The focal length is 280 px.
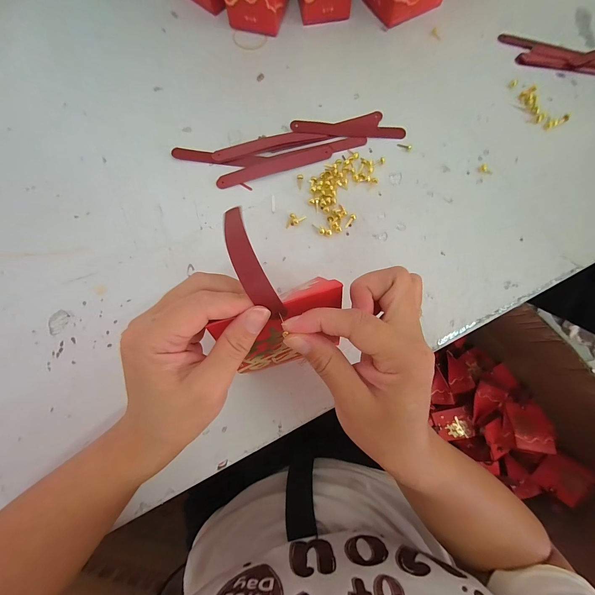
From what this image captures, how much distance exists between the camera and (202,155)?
0.313m

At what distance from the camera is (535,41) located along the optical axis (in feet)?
1.159

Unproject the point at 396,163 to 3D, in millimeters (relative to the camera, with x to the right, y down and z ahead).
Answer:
(111, -150, 312)

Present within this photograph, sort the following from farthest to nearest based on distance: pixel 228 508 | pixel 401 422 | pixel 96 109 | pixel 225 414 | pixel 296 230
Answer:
pixel 228 508, pixel 96 109, pixel 296 230, pixel 225 414, pixel 401 422

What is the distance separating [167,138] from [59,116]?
0.124m

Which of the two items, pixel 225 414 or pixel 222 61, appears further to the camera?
pixel 222 61

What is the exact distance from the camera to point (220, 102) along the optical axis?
332mm

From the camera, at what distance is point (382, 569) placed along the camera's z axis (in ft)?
0.688

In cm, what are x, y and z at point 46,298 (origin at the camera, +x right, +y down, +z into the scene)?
(-24.7, 0.1, 27.4)

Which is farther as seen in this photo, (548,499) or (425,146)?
(548,499)

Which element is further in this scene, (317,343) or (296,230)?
(296,230)

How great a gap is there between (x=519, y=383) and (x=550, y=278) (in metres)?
0.614

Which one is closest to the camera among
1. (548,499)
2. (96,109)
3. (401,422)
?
(401,422)

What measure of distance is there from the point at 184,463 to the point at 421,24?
574mm

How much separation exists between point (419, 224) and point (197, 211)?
9.39 inches

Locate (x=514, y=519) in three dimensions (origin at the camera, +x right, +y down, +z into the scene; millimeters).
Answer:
(171, 176, 219)

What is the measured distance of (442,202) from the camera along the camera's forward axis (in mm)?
303

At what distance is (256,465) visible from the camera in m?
0.445

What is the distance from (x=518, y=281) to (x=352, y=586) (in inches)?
11.86

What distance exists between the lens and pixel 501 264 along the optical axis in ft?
0.938

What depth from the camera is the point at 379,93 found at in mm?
333

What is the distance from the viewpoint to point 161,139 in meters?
0.318

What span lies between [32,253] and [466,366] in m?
0.965
